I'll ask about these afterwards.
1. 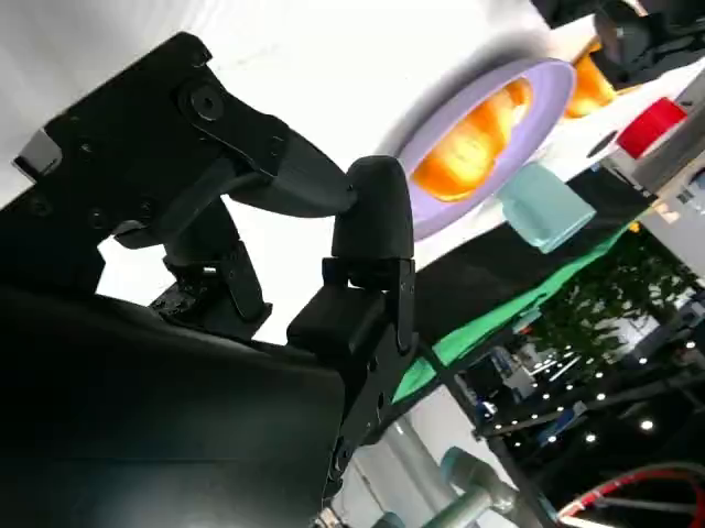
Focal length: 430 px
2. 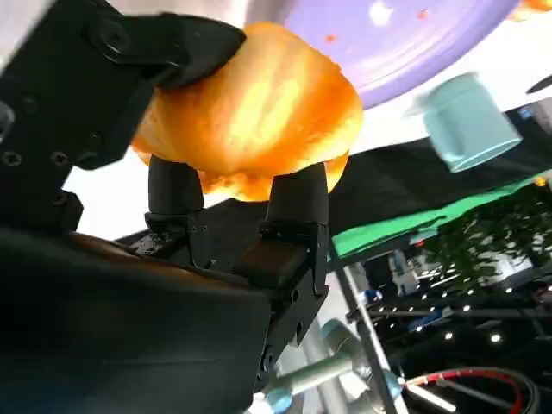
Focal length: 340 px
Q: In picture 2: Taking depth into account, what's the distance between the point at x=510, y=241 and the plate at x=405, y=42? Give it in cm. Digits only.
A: 429.9
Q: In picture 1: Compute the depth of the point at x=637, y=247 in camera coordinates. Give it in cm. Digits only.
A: 379.6
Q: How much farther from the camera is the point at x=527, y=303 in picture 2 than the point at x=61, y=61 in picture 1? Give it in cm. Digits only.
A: 434.7
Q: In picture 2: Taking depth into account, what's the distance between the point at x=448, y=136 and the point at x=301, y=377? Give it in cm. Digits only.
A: 99.7
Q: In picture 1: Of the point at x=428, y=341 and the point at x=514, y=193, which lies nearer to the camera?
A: point at x=514, y=193
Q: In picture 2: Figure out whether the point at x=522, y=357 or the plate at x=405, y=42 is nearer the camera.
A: plate at x=405, y=42
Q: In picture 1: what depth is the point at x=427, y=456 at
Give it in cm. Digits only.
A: 174.8
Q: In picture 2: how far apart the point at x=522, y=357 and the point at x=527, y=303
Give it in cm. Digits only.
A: 71.5
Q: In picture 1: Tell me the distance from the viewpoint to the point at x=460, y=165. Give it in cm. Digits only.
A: 30.7
